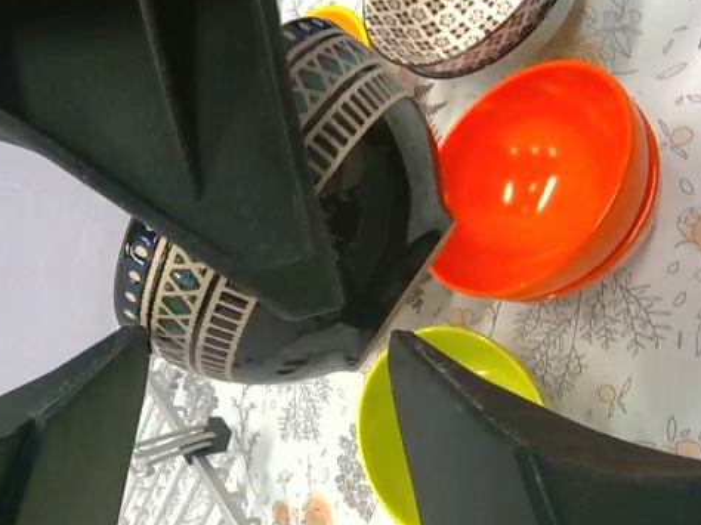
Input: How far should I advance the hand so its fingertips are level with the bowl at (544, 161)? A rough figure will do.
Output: Estimated 5 inches.
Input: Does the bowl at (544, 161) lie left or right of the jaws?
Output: I'm going with right.
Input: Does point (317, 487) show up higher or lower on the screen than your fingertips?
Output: Point (317, 487) is lower in the shot.
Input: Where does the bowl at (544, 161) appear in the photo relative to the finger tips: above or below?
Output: The bowl at (544, 161) appears above the finger tips in the photo.
